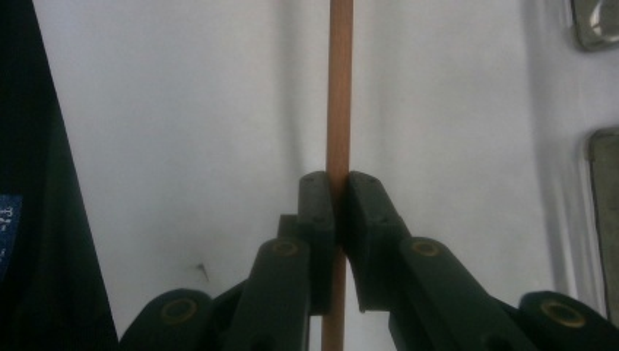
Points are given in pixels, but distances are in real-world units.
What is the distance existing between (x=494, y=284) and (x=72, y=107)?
0.717 ft

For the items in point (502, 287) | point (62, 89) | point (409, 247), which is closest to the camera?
point (409, 247)

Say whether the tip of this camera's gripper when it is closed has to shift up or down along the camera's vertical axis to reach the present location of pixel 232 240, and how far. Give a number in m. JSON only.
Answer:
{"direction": "down", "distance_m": 0.024}

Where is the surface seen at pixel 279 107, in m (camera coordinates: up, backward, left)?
(0.031, -0.147, 0.014)

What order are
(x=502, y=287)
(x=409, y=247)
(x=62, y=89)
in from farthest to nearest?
(x=502, y=287)
(x=62, y=89)
(x=409, y=247)

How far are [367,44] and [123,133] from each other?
119mm

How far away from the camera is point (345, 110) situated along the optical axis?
0.281 ft

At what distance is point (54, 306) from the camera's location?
198 millimetres

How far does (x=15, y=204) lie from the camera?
0.180 m

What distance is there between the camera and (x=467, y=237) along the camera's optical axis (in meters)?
0.158

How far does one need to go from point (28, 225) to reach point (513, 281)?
10.70 inches

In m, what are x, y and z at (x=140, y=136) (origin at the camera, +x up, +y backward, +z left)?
(0.018, -0.144, 0.077)

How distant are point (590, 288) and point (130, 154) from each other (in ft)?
0.781

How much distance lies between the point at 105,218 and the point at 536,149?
21.0cm

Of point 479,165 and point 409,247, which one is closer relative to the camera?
point 409,247

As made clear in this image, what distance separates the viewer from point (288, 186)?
0.150 m

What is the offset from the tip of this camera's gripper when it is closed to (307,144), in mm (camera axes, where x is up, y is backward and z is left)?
(21, -37, 10)

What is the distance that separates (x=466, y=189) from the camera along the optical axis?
0.156m

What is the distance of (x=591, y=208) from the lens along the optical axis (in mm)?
158

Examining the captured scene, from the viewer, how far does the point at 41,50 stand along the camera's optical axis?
0.162 metres

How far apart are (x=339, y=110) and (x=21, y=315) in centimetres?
23.8

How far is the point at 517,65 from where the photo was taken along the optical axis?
0.153 m

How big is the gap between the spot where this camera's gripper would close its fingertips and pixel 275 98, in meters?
0.060

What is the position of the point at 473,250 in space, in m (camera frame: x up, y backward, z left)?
(-0.038, -0.158, -0.082)

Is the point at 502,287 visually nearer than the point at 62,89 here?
No

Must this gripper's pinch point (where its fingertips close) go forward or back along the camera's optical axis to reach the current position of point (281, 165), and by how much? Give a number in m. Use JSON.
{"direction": "forward", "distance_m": 0.037}
